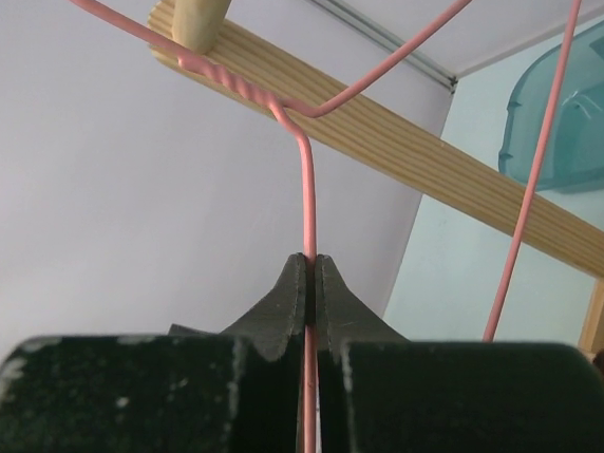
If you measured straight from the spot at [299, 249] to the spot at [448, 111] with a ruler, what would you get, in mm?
Approximately 547 millimeters
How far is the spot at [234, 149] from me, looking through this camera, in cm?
Approximately 88 centimeters
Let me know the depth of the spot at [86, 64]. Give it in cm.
Approximately 79 centimeters
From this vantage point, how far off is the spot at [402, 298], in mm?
Approximately 878 millimeters
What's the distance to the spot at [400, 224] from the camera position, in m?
Approximately 1.01 meters
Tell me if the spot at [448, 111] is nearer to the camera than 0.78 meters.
No
